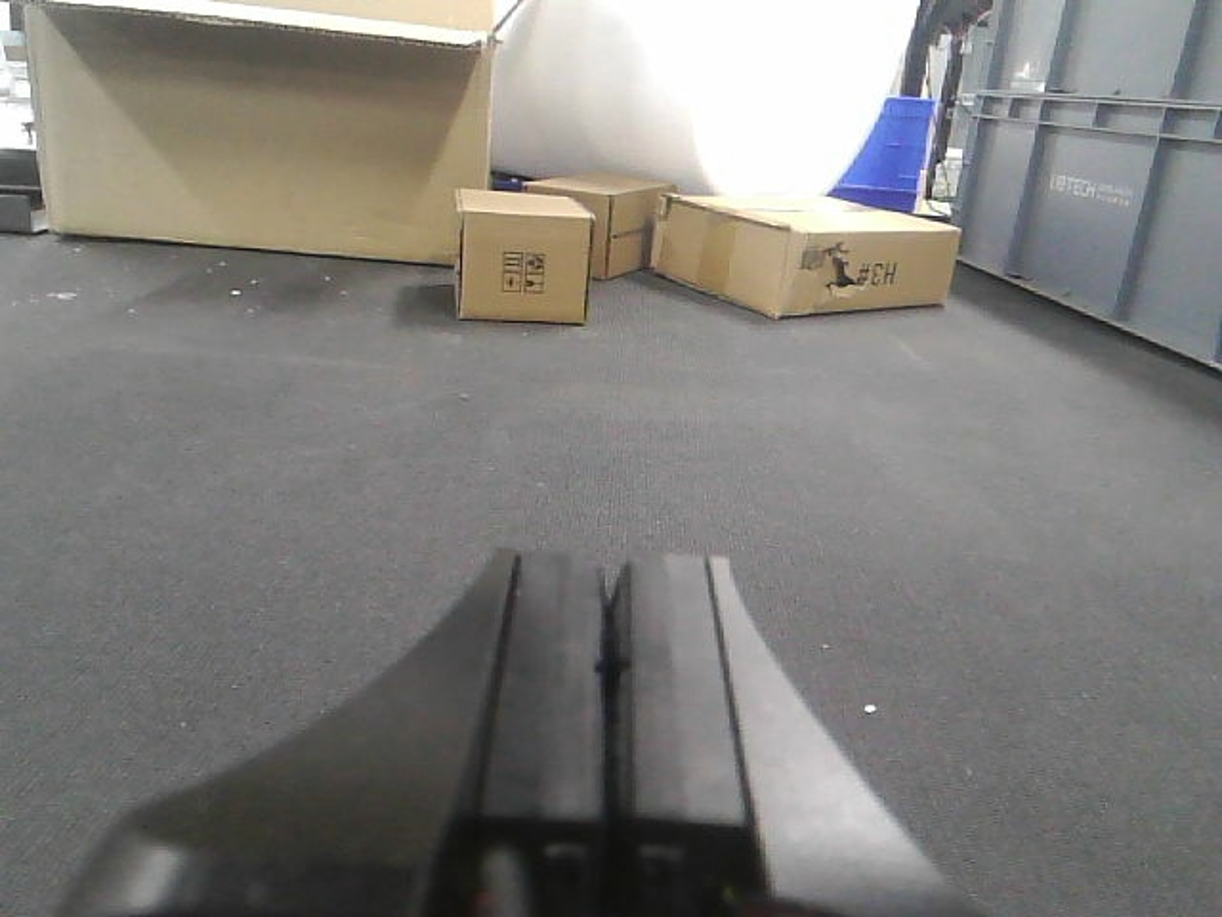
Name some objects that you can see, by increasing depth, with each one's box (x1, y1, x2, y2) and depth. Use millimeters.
- brown cardboard box: [456, 189, 594, 325], 795 mm
- brown cardboard box: [651, 195, 959, 319], 903 mm
- brown cardboard box: [27, 0, 493, 264], 958 mm
- gray plastic crate: [955, 0, 1222, 367], 999 mm
- brown cardboard box: [525, 174, 676, 279], 1008 mm
- large white cylinder: [493, 0, 918, 195], 1046 mm
- blue plastic bin: [831, 96, 938, 212], 1546 mm

